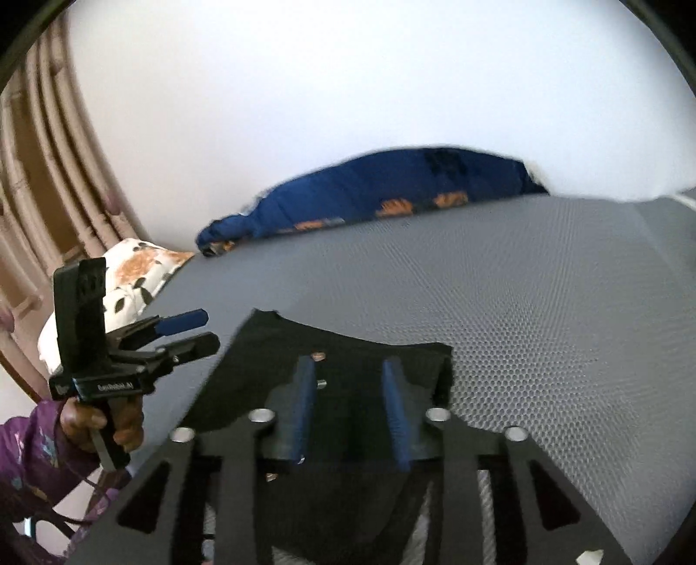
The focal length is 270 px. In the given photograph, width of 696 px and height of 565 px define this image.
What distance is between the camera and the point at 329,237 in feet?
1.63

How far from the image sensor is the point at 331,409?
0.595 feet

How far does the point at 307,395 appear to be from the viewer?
9.2 centimetres

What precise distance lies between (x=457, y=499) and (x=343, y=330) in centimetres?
26.1

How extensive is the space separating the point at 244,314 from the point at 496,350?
1.161 ft

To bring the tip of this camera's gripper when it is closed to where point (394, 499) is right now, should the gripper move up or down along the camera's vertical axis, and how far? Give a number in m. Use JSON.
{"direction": "down", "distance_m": 0.096}

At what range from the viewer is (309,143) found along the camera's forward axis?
517mm

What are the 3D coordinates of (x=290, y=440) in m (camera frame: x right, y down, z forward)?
(-0.017, 0.043, 0.070)

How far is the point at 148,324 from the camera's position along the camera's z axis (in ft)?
0.72

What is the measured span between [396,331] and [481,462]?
217mm

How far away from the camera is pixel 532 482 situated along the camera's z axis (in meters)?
0.04

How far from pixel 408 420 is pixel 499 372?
165mm

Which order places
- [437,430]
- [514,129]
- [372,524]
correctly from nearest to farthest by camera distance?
[437,430], [372,524], [514,129]

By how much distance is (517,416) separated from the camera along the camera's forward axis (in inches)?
6.33

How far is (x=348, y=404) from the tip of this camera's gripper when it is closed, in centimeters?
6.6

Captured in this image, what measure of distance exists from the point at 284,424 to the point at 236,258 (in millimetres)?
594

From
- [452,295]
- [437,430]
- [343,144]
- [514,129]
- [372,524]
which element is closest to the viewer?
[437,430]

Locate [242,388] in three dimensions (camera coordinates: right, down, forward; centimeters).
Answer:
(-10.3, 9.3, 24.0)

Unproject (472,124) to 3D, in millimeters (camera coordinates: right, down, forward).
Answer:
(229, -311, 379)

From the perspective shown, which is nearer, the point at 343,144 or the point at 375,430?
the point at 375,430

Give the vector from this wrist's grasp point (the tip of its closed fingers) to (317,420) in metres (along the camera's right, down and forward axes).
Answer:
(-0.022, 0.056, 0.050)

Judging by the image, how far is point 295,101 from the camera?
46.0 cm

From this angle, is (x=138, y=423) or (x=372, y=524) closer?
(x=372, y=524)

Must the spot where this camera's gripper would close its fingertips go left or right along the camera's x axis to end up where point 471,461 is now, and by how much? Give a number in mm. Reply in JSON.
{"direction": "right", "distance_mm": 32}

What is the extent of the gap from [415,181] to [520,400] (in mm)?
369

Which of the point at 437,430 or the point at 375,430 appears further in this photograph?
the point at 375,430

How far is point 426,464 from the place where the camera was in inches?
2.46
